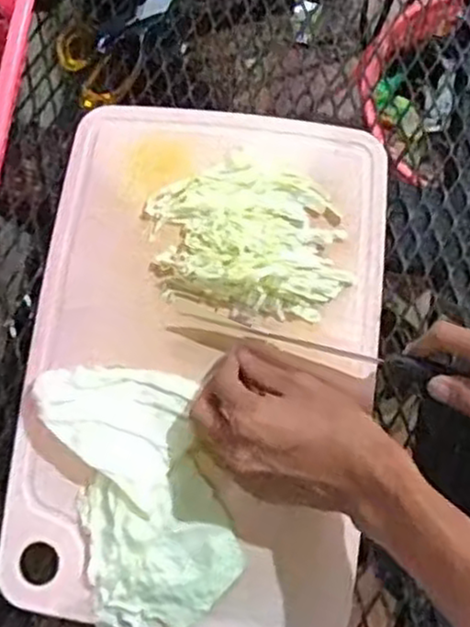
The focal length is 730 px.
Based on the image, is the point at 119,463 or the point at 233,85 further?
the point at 233,85

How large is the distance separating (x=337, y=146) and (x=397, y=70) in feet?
0.281

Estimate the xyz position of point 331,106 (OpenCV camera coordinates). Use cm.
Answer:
(7.5, -15.9, 54.2)

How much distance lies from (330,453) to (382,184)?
0.200 m

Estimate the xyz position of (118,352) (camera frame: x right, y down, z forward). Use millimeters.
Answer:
(-81, 25, 521)

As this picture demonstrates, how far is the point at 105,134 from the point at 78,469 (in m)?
0.238

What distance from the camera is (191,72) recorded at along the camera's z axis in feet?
1.802

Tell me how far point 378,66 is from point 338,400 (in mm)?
261

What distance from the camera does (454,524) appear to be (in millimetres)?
392

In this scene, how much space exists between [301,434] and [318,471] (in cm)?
2.2

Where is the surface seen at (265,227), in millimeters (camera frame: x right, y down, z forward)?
(22, -62, 509)

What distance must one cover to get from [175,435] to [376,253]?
0.613 ft

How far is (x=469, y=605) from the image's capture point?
0.368 metres

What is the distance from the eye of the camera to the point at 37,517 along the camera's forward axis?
20.42 inches

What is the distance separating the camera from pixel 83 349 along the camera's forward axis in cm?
52.2

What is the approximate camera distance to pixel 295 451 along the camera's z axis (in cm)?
43.3

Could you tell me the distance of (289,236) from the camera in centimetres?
51.2

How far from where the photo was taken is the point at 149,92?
545 mm

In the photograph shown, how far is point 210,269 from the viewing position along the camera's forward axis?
1.656ft
